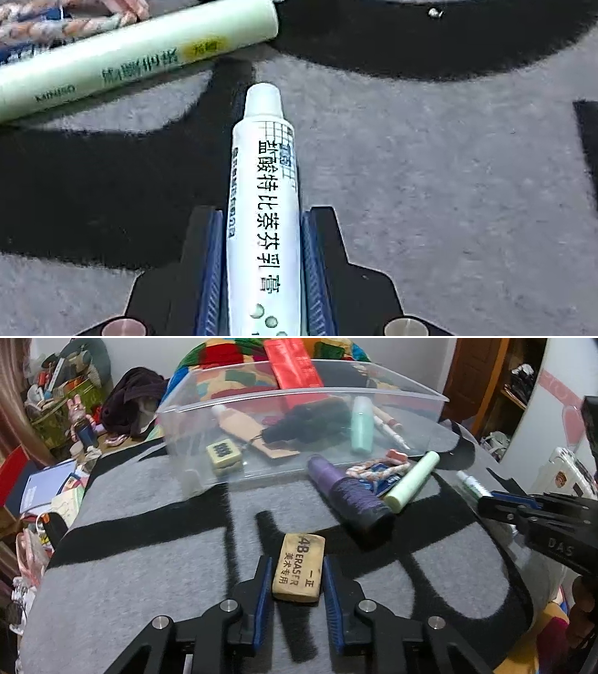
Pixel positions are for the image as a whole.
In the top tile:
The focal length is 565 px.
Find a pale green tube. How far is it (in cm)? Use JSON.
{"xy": [107, 62], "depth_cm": 15.8}
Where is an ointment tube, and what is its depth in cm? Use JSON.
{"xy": [267, 230], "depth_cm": 11.2}
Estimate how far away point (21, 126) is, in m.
0.157
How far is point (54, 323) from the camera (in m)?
0.116
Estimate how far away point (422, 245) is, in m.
0.130
